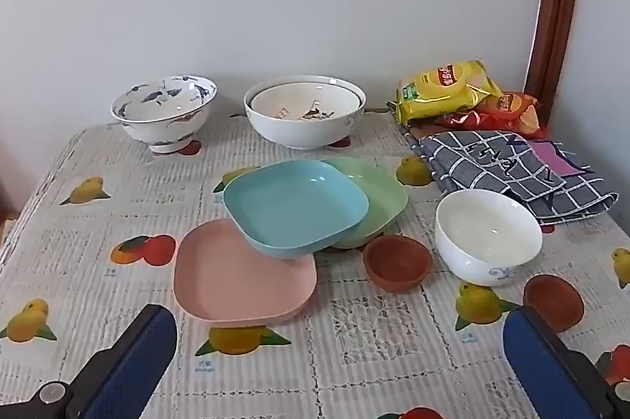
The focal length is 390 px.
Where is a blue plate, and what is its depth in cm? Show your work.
Location: (296, 206)
Endpoints: (238, 227), (355, 185)
Span in the image = sqrt((355 - 238)**2 + (227 - 185)**2) = 124 px
Real span ~ 13.9 cm
Depth = focal length * real span / span in the image = 390 * 13.9 / 124 = 43.7 cm
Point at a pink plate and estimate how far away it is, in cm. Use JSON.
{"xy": [225, 284], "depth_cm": 38.7}
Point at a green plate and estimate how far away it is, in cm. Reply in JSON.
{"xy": [388, 198], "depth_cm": 49.8}
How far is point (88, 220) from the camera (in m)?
0.452
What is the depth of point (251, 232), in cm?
41.4
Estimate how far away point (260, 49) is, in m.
0.673
